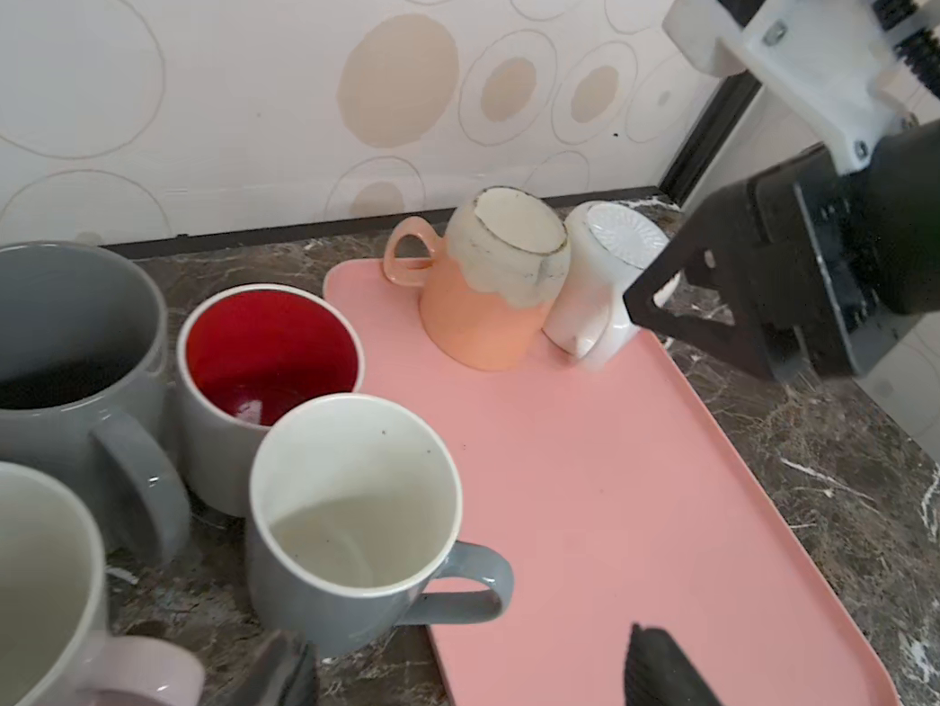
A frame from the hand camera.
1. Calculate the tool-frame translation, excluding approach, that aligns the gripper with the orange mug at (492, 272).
It's 0.7 inches to the right and 2.3 inches down in the gripper's frame.
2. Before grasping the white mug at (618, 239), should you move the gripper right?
Yes.
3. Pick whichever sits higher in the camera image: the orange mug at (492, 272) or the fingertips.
The orange mug at (492, 272) is higher in the camera image.
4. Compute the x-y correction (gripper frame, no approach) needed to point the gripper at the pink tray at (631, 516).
The in-plane displacement from the gripper axis to the pink tray at (631, 516) amounts to 4.2 inches to the right and 7.6 inches down.
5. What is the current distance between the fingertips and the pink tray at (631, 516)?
roughly 12.7 inches
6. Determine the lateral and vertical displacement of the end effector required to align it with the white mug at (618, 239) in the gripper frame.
To center the white mug at (618, 239) on the tool axis, the gripper moves 4.4 inches to the right and 2.3 inches down.
